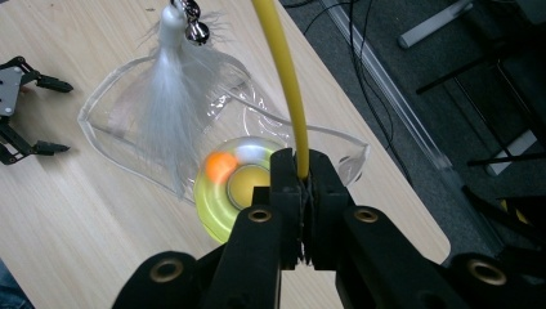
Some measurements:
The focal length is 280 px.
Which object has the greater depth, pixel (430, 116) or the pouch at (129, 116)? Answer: Pixel (430, 116).
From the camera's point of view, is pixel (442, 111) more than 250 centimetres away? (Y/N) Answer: N.
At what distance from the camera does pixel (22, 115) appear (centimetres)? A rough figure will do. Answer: 43 centimetres.
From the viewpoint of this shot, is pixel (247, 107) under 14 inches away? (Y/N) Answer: N.
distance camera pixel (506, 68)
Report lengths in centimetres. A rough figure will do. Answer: 95 centimetres.
